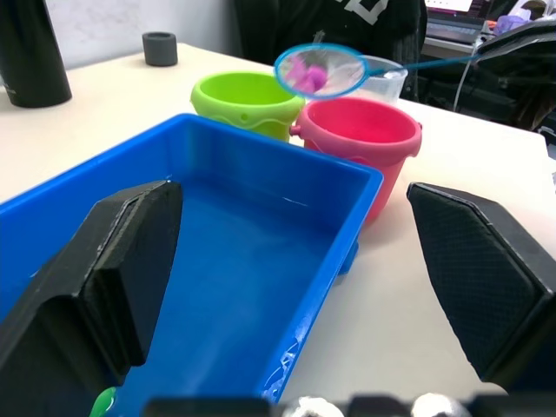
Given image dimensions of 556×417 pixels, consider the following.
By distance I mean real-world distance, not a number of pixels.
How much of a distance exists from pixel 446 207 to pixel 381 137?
0.31m

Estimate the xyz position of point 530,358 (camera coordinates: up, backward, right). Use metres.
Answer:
(-0.027, -0.059, 0.045)

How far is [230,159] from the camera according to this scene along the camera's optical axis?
0.33 m

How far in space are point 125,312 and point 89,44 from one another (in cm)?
80.3

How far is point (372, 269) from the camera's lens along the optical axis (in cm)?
28.7

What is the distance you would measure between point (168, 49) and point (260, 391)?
73.7 centimetres

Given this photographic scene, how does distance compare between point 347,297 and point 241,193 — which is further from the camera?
point 241,193

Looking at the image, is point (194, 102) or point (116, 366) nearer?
point (116, 366)

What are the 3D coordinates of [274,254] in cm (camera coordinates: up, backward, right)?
(-4.1, -28.8, -0.2)

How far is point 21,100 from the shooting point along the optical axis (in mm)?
503

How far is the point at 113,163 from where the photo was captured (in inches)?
10.83

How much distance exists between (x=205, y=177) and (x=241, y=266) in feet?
0.40

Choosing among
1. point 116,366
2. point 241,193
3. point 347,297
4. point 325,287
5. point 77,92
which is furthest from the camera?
point 77,92

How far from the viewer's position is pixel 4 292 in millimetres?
217

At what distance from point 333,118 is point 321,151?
7.8cm

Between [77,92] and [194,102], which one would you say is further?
[77,92]

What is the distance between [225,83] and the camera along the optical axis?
399mm

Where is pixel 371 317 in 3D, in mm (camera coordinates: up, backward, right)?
(-82, -250, 70)

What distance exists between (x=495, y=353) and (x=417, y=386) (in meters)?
0.17

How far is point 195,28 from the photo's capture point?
0.85 meters

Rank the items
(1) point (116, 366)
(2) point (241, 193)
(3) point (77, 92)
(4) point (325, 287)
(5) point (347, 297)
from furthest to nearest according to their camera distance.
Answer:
(3) point (77, 92), (2) point (241, 193), (5) point (347, 297), (4) point (325, 287), (1) point (116, 366)

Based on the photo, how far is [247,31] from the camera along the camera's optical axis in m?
0.97

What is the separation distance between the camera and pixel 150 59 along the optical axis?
2.358ft
